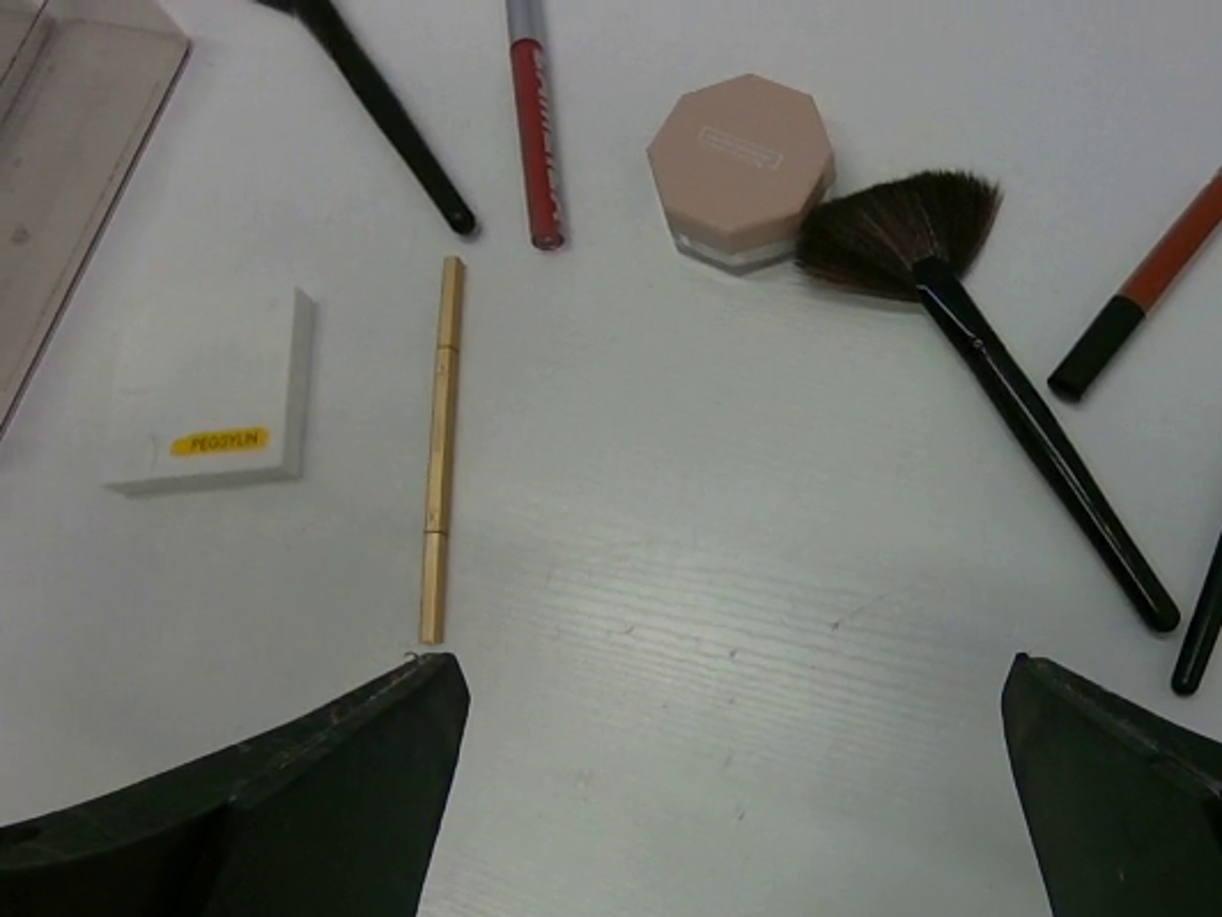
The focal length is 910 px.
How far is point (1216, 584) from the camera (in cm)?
28.0
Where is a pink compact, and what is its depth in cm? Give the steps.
Pixel: (736, 168)
Edges: (716, 83), (775, 260)
Size in pixels = sqrt((775 - 716)^2 + (260 - 83)^2) = 187 px
Physical size ≈ 6.8 cm
Distance = focal length * physical size / size in pixels = 910 * 6.8 / 187 = 33.1 cm
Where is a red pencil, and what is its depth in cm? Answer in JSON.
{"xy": [534, 139], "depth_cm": 35.3}
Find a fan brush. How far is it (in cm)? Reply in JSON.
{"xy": [988, 345], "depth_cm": 30.5}
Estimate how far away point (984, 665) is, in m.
0.290
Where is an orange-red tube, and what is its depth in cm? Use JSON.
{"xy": [1154, 276], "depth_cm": 30.6}
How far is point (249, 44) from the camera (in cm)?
39.9
